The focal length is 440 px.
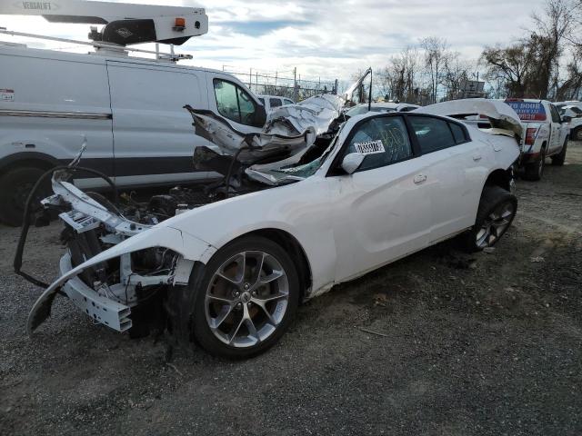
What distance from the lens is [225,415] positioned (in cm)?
239

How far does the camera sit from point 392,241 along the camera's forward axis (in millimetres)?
3646

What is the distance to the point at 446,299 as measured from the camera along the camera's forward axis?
3842 mm

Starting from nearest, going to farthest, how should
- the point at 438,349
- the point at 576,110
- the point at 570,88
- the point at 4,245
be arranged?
the point at 438,349 < the point at 4,245 < the point at 576,110 < the point at 570,88

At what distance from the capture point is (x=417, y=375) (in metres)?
2.77

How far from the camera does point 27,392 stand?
254cm

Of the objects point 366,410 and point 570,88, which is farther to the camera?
point 570,88

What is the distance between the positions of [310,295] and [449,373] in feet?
3.40

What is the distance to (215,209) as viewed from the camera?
8.86 feet

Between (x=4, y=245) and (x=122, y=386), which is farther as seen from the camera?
(x=4, y=245)

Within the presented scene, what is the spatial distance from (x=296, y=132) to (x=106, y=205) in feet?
5.14

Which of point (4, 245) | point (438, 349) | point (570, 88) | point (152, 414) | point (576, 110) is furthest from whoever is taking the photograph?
point (570, 88)

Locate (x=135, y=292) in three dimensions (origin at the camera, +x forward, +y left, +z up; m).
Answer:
(2.67, 0.94, -0.45)

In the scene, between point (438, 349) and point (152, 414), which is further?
point (438, 349)

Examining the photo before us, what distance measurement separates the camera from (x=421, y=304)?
3734 millimetres

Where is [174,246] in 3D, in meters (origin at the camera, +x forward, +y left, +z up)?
(2.47, 0.65, -0.16)

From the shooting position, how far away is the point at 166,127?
6676mm

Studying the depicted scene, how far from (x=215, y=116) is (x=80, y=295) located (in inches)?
73.8

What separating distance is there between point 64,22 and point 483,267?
6828 mm

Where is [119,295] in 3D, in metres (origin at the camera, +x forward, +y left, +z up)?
(2.64, 1.02, -0.46)

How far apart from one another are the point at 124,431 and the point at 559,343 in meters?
2.91

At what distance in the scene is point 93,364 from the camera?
9.21 feet

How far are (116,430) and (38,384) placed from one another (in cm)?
69
